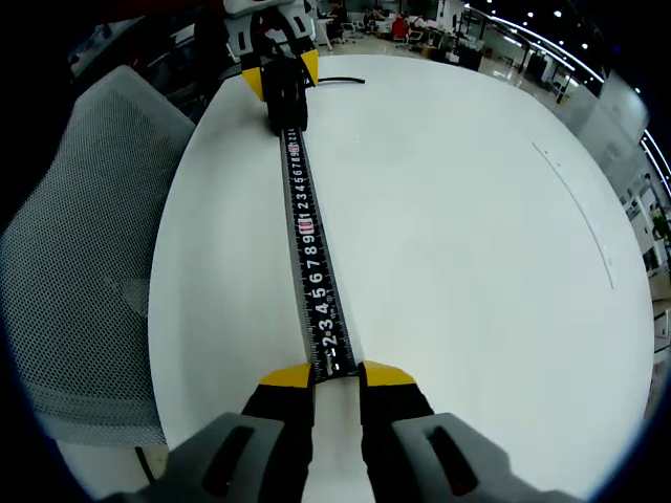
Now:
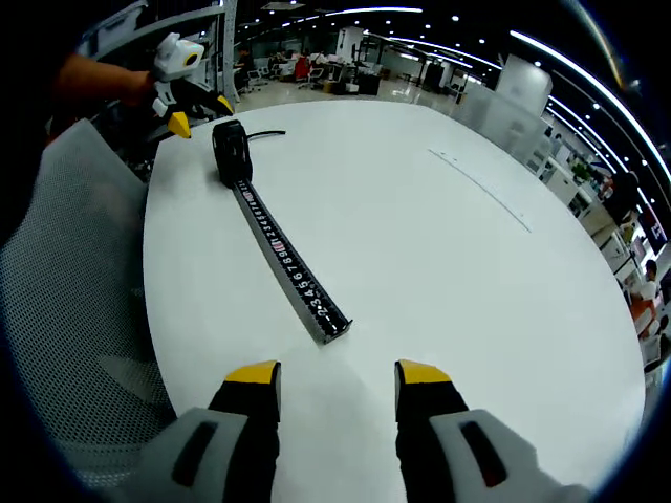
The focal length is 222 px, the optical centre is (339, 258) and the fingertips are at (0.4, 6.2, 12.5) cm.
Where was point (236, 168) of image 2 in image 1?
[287, 112]
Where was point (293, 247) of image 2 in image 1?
[322, 230]
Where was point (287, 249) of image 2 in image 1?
[316, 232]
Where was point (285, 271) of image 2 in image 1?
[299, 253]
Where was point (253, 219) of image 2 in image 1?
[287, 180]
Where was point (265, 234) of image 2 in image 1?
[295, 204]
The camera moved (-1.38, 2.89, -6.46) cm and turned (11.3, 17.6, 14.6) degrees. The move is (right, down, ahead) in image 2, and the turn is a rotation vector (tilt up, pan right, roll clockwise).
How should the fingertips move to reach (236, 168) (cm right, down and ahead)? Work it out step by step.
In image 1: (287, 112)
Lens distortion: large, but it has little effect on this depth
Without the rotation = (287, 112) rotated by (-11.3, -17.6, -14.6) degrees = (184, 178)
Parallax in x = 184 - 236 = -52 px
Pixels from centre = 184 - 339 = -155 px
Depth = (focal length × move right - pixels from centre × move ahead) / parallax = (222 × (-1.38) - (-155) × (-6.46)) / (-52) = (-306.36 - 1001.3) / (-52) = -1307.66 / (-52) = 25.1 cm
Right of the camera ≈ -13.5 cm
Down from the camera ≈ -11.9 cm
Offset = (right, down, depth) - fingertips = (-13.5, -11.9, 25.1) - (0.4, 6.2, 12.5) = (-13.9, -18.1, 12.6) cm
Is that point where the fingertips would close? no
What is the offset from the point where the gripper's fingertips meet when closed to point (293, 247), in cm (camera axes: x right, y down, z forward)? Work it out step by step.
In image 1: (322, 230)
Lens distortion: small
Without the rotation = (322, 230) rotated by (-11.3, -17.6, -14.6) degrees = (249, 288)
Parallax in x = 249 - 293 = -44 px
Pixels from centre = 249 - 339 = -90 px
Depth = (focal length × move right - pixels from centre × move ahead) / parallax = (222 × (-1.38) - (-90) × (-6.46)) / (-44) = (-306.36 - 581.4) / (-44) = -887.76 / (-44) = 20.2 cm
Right of the camera = (x - centre x) × depth / focal length = (293 - 339) × 20.2 / 222 = -4.2 cm
Down from the camera = (y - centre y) × depth / focal length = (247 - 258) × 20.2 / 222 = -1.0 cm
Offset = (right, down, depth) - fingertips = (-4.2, -1.0, 20.2) - (0.4, 6.2, 12.5) = (-4.6, -7.2, 7.7) cm
Is that point where the fingertips would close? no
